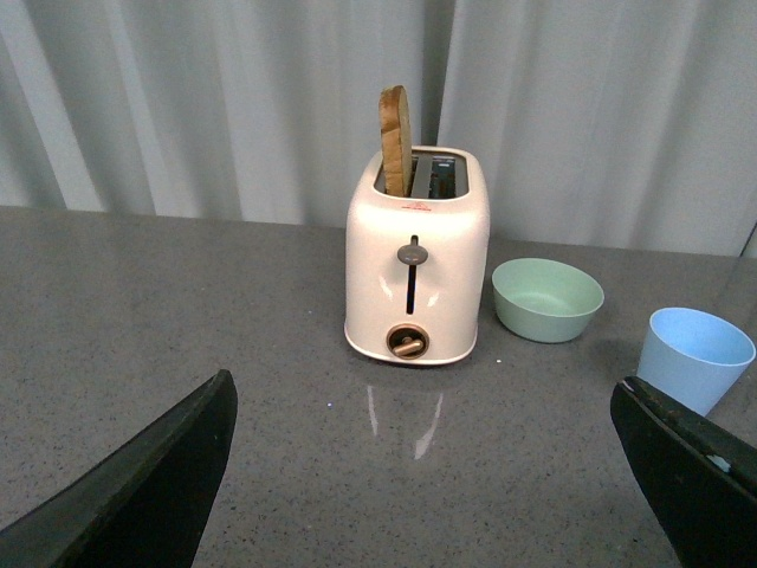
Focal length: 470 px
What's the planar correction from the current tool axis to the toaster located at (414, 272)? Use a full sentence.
The in-plane displacement from the gripper axis to the toaster located at (414, 272) amounts to 2.1 cm right and 11.2 cm down.

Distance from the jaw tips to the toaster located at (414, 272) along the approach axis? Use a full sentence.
The forward offset of the toaster located at (414, 272) from the gripper's fingertips along the gripper's pointing direction is 26.5 cm.

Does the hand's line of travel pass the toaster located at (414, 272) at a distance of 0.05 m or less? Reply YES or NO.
NO

